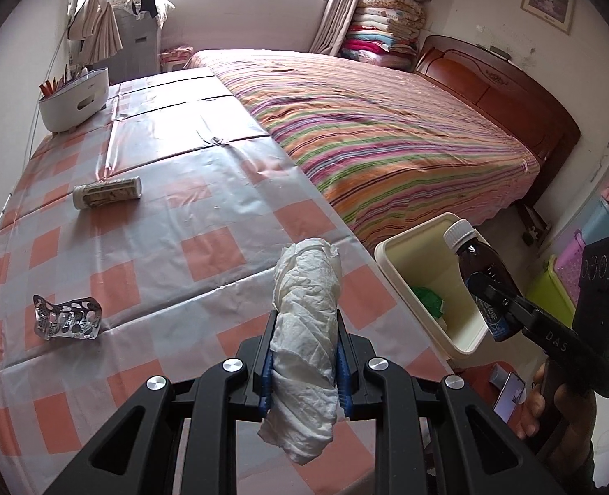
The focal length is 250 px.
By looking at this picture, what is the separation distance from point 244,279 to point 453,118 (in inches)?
49.51

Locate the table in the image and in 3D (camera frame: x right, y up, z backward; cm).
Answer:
(206, 203), at (-11.9, 5.3, -28.7)

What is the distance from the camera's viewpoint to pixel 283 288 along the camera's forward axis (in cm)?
10.7

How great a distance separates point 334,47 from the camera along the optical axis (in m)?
2.067

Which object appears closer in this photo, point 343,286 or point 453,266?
point 343,286

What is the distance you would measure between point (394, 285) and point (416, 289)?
8.63 inches

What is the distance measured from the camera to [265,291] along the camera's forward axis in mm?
230

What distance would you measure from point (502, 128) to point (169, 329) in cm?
229.4

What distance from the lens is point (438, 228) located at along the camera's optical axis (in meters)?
0.362

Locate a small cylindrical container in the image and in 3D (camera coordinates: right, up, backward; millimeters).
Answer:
(107,192), at (-246, 71, -240)

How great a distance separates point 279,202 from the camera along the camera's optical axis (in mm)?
309

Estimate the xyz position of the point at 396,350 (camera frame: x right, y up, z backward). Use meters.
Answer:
(0.087, -0.097, -0.213)

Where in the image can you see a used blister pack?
(66, 317)

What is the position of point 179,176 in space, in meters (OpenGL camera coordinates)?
(-0.173, 0.099, -0.311)

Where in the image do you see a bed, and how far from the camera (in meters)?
(387, 130), 0.519 meters

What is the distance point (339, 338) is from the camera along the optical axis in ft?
0.303

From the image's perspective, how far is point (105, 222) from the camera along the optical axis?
0.784 ft

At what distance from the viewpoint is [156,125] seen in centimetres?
39.8

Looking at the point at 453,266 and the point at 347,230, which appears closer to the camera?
the point at 347,230

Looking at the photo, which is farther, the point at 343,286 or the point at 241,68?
the point at 241,68

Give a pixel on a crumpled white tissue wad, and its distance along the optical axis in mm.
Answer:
[305, 339], 84 mm

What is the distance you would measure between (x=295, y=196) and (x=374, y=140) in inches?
10.55
